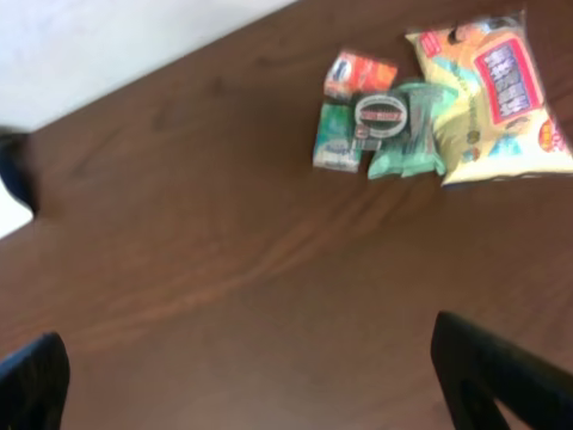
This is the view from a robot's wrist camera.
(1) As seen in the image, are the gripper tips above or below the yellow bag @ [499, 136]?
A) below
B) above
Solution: A)
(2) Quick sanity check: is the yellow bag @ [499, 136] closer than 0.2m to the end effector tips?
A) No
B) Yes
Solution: A)
